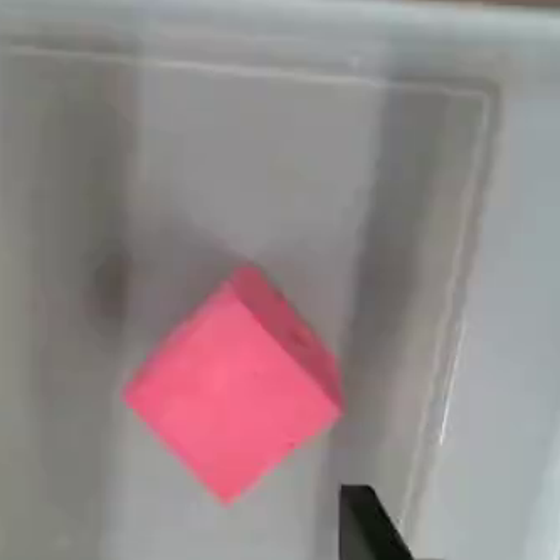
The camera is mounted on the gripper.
end effector move to the translucent rectangular plastic box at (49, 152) (L/R, U/D, F/B): left by 5 centimeters, then up by 9 centimeters, then forward by 14 centimeters
